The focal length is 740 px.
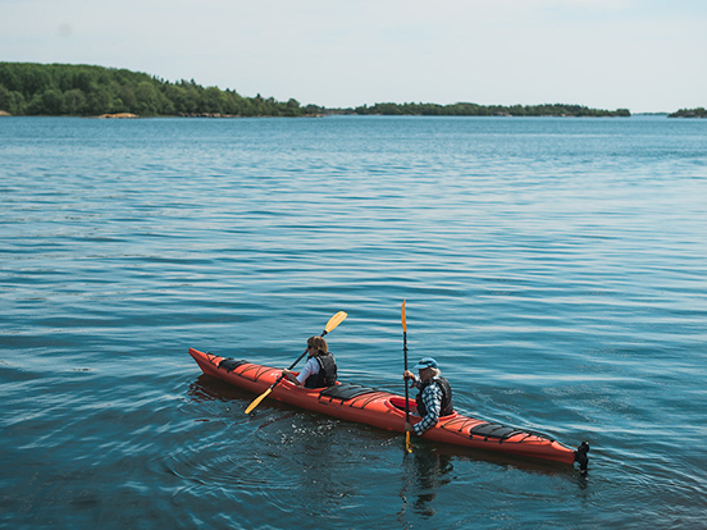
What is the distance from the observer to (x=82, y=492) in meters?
8.32

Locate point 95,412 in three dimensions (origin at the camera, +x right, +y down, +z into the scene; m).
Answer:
(-3.62, 2.07, 10.51)

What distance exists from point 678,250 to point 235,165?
37.5 metres

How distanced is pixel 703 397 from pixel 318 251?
12.7 m

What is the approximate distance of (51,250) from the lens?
70.5 feet

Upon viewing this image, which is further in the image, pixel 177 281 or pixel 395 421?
pixel 177 281

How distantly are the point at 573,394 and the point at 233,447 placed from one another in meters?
5.20

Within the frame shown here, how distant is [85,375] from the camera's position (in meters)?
11.9

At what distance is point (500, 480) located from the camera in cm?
863

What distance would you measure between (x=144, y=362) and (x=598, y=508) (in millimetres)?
7772

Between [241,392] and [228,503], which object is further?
[241,392]

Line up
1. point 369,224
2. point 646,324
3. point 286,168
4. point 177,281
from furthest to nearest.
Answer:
point 286,168 → point 369,224 → point 177,281 → point 646,324

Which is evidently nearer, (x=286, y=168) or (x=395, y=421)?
(x=395, y=421)

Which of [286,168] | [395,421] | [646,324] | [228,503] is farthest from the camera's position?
[286,168]

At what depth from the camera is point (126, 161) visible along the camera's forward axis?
55.9 metres

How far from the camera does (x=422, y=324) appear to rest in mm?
14957

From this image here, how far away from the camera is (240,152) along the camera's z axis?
6957 centimetres

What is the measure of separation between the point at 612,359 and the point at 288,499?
712 cm

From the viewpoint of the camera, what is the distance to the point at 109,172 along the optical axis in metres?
47.2

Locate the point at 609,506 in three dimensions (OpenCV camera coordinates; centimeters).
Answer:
(278, 262, 803)

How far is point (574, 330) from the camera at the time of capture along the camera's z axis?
47.1 ft

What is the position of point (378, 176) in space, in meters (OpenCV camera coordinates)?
(1.59, -5.66, 47.29)

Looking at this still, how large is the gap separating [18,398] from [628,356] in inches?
391
